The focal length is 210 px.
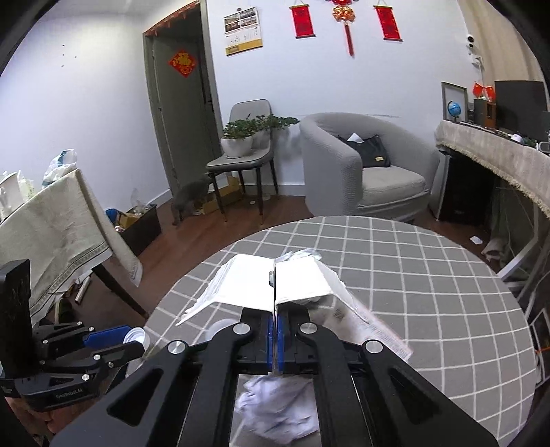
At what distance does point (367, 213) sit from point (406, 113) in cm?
92.7

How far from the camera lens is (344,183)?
77.8cm

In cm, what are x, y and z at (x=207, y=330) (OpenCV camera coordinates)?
(-7.0, 10.3, 19.5)

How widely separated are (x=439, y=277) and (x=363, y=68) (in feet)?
4.857

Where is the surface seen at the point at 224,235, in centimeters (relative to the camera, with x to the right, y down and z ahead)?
(-32.3, 2.0, 134.9)

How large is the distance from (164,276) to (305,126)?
44.08 inches

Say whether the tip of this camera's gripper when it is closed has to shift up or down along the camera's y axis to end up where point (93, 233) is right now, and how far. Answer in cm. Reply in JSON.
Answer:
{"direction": "up", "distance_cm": 3.1}

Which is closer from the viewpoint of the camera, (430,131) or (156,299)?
(156,299)

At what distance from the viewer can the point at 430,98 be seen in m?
0.945

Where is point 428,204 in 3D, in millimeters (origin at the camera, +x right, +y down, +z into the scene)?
(1172, -206, 1279)

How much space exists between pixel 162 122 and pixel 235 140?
127.9 cm

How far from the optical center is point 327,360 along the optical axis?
0.194 feet

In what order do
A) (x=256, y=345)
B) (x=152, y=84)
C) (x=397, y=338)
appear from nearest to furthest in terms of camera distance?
1. (x=256, y=345)
2. (x=397, y=338)
3. (x=152, y=84)

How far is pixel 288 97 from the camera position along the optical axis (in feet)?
4.311

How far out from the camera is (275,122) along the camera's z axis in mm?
1264

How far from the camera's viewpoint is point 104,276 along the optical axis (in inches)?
22.12

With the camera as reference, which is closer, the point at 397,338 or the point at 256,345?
the point at 256,345

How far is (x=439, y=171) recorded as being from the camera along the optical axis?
41.80 inches

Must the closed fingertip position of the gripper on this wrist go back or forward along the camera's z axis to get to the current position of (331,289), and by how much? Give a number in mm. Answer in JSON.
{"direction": "back", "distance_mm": 33}

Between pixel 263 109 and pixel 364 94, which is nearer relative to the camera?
pixel 364 94

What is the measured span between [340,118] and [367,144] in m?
0.243

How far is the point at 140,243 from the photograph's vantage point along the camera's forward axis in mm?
1296

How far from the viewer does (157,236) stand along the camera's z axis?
1.461 metres

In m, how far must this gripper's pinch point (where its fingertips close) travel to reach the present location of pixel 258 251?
0.176

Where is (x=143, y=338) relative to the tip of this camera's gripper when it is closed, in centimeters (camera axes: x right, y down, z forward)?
(-12.5, 6.4, 2.4)

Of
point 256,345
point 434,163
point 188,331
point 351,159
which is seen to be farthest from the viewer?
point 434,163

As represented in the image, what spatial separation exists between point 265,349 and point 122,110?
2.249 metres
